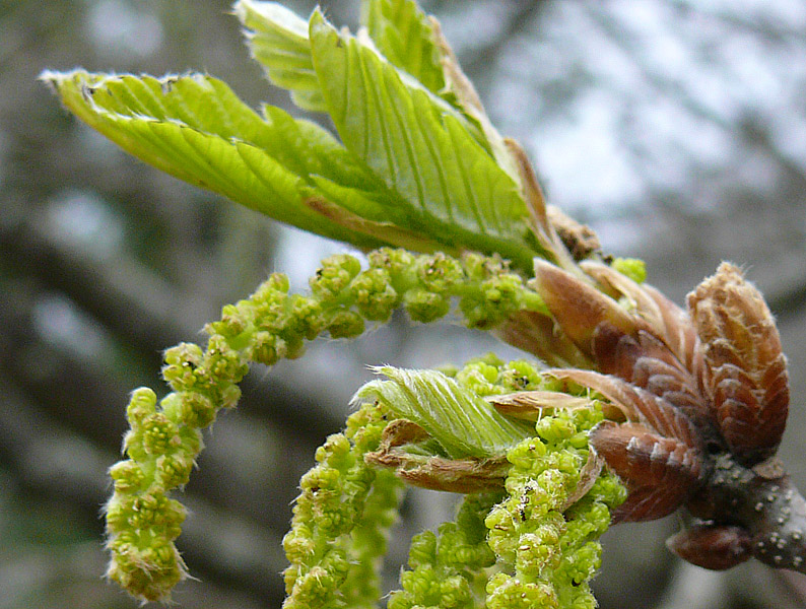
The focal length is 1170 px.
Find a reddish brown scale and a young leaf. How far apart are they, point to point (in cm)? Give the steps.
Reddish brown scale: at (741, 362), depth ≈ 5.3 cm
Young leaf: at (234, 150), depth ≈ 5.6 cm
Offset across the image ≈ 2.5 cm
Depth offset = 5.6 − 5.3 = 0.3 cm
Total distance = √(offset across the image² + depth offset²) = √(2.5² + 0.3²) = 2.5 cm
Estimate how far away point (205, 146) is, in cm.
5.6
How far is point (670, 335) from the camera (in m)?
0.06
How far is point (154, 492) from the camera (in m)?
0.05
